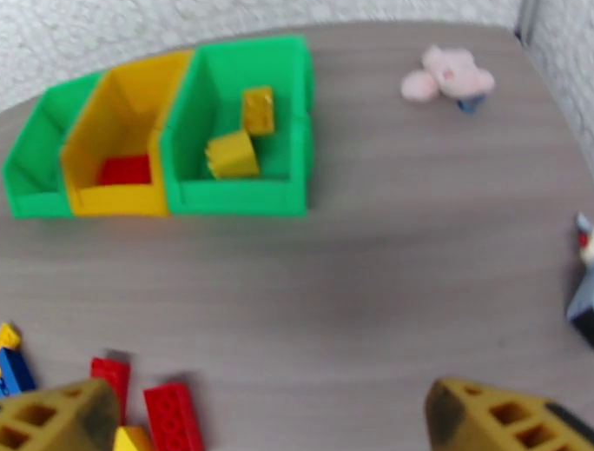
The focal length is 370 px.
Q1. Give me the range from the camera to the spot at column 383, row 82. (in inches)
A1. I'd estimate 15.4 inches.

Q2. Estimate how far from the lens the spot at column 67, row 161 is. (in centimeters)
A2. I'd say 30.1 centimeters.

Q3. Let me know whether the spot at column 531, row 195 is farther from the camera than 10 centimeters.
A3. yes

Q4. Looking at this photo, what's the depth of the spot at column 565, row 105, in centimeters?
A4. I'd estimate 40.9 centimeters.

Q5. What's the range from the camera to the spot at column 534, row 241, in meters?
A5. Approximately 0.278 meters.

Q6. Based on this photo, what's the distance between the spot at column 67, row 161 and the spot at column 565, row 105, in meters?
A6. Estimated: 0.667 meters.

